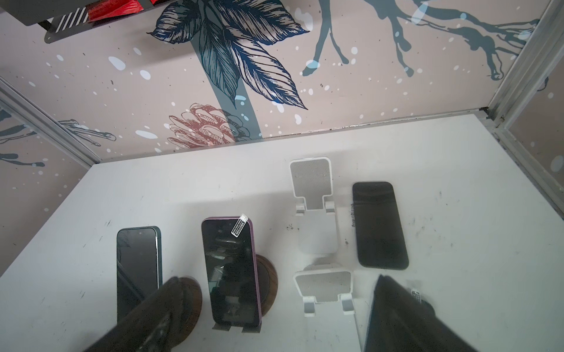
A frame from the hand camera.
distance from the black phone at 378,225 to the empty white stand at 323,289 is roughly 157 mm
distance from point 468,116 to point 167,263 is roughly 700 mm
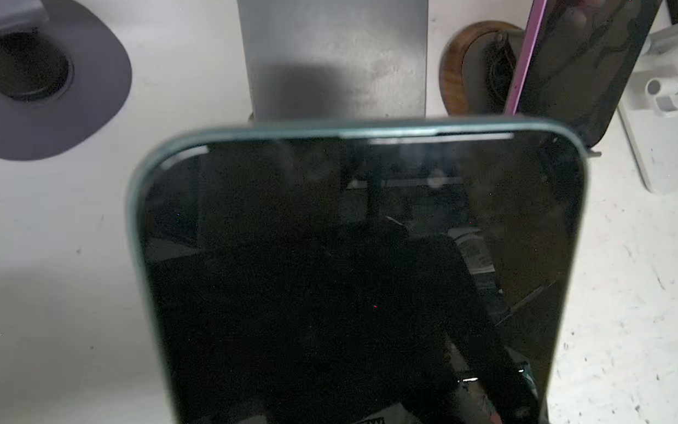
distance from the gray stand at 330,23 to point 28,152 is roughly 165 mm
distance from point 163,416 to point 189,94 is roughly 153 mm
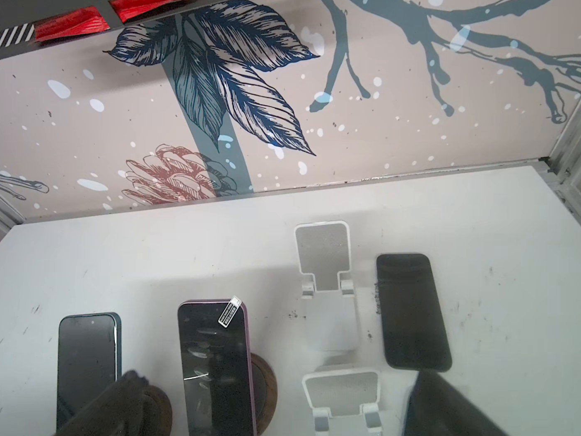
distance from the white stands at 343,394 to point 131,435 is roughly 208 mm
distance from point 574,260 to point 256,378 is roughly 433 mm
